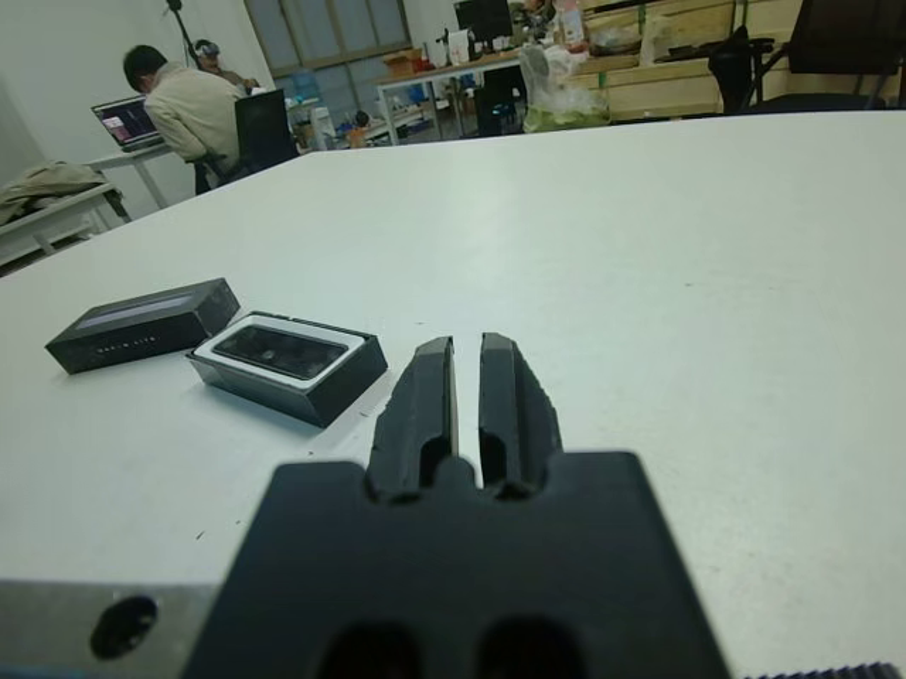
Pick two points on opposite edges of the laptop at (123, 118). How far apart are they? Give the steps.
Real size ≈ 24.7 cm
Edges: (117, 101), (133, 144)
Size in the image = √((133 - 117)² + (144 - 101)²) = 46 px
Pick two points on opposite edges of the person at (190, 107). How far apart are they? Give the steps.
Real size ≈ 40.4 cm
Edges: (156, 129), (231, 83)
Size in the image = √((231 - 156)² + (129 - 83)²) = 88 px
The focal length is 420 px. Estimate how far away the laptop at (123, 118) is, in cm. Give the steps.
Depth = focal length · real size / size in the image = 420 · 24.7 / 46 = 225.5 cm
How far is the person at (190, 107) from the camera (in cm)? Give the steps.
Depth = focal length · real size / size in the image = 420 · 40.4 / 88 = 192.8 cm
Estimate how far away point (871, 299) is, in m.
0.193
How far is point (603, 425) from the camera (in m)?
0.166
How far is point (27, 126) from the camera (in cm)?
242.8
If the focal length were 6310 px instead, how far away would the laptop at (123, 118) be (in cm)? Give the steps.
Depth = focal length · real size / size in the image = 6310 · 24.7 / 46 = 3388.2 cm
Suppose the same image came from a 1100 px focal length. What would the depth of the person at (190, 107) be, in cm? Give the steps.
Depth = focal length · real size / size in the image = 1100 · 40.4 / 88 = 505.0 cm
